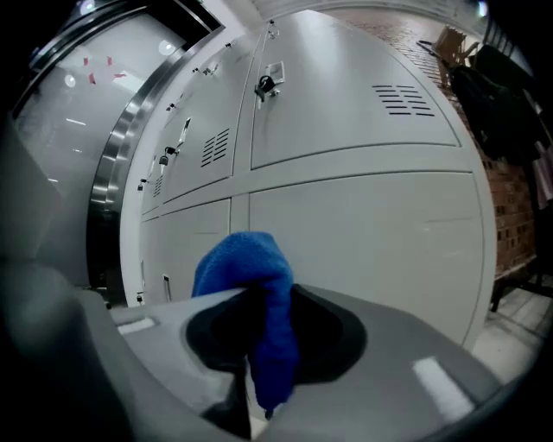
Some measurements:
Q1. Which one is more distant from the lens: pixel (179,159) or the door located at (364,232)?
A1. Pixel (179,159).

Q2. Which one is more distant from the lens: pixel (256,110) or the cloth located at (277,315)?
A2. Pixel (256,110).

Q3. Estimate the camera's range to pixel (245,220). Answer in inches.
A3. 6.0 inches.

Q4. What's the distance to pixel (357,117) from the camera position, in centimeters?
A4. 10.9 centimeters.

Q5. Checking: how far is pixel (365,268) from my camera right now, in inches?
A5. 3.8 inches.

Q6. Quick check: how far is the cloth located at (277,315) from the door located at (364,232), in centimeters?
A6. 9.9 centimeters.

